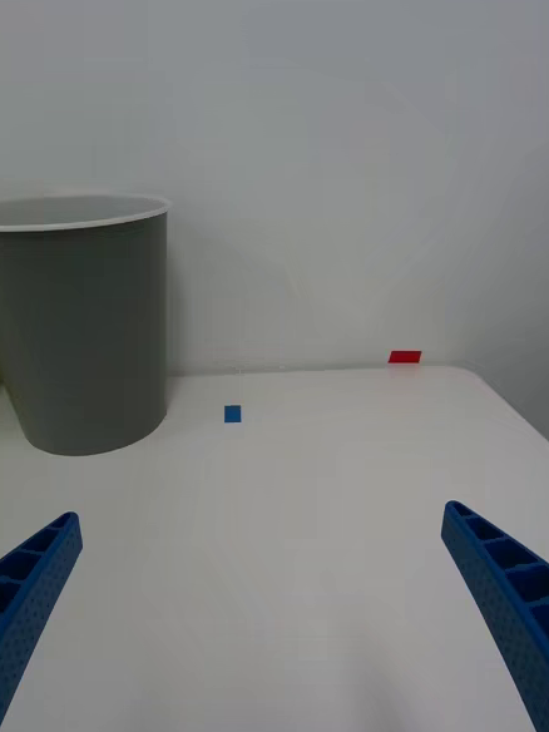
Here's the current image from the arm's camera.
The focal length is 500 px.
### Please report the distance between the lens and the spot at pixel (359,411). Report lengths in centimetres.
Roughly 56.2 cm.

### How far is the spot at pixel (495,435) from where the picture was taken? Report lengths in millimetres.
Roughly 504 mm.

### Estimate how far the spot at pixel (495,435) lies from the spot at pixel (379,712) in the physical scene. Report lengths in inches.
Roughly 12.4 in.

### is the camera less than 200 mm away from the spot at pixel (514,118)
No.

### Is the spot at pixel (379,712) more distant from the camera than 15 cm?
Yes.

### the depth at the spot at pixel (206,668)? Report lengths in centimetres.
Roughly 29.8 cm.

